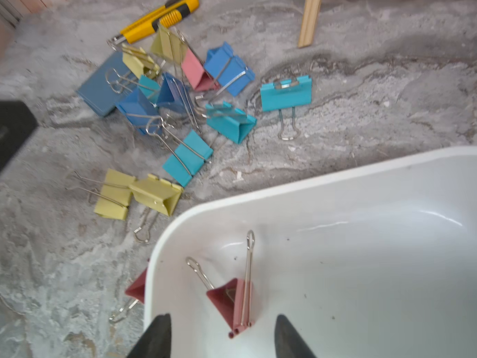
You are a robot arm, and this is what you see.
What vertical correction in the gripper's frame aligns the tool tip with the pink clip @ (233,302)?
5.0 cm down.
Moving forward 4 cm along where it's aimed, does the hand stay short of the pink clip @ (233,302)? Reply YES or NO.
YES.
